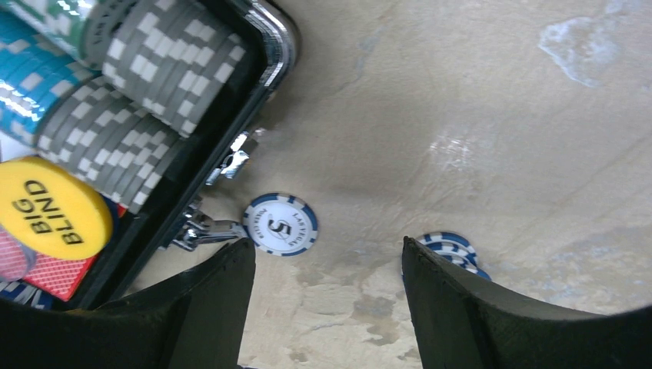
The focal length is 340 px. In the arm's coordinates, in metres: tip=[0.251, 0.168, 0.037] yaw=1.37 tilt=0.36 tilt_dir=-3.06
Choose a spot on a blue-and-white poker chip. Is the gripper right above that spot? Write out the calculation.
Blue-and-white poker chip: at (279, 219)
Going straight down, the gripper lands at: (334, 214)
Gap right in the image ≈ -0.029 m
Gap up in the image ≈ -0.004 m
Image right, in the arm's axes = (cos(yaw), sin(yaw)) = (cos(1.37), sin(1.37)) = (0.199, 0.980)
Image up, in the arm's axes = (-sin(yaw), cos(yaw)) = (-0.980, 0.199)
Move = gap right × image right + gap up × image up = -0.029 × (0.199, 0.980) + (-0.004) × (-0.980, 0.199) = (-0.002, -0.029) m
Goal = tip + move = (0.251, 0.168) + (-0.002, -0.029) = (0.249, 0.139) m
Distance to move = √((-0.002)² + (-0.029)²) = 0.029 m
Lined up (within 0.02 m)? 0.029 ≥ 0.02, so no
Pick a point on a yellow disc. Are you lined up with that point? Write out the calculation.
Yellow disc: at (55, 214)
Going straight down, the gripper lands at: (334, 214)
Gap right in the image ≈ -0.113 m
Gap up in the image ≈ 0.019 m
Image right, in the arm's axes = (cos(yaw), sin(yaw)) = (cos(1.37), sin(1.37)) = (0.199, 0.980)
Image up, in the arm's axes = (-sin(yaw), cos(yaw)) = (-0.980, 0.199)
Move = gap right × image right + gap up × image up = -0.113 × (0.199, 0.980) + 0.019 × (-0.980, 0.199) = (-0.041, -0.107) m
Goal = tip + move = (0.251, 0.168) + (-0.041, -0.107) = (0.210, 0.061) m
Distance to move = √((-0.041)² + (-0.107)²) = 0.115 m
Lined up (within 0.02 m)? 0.115 ≥ 0.02, so no
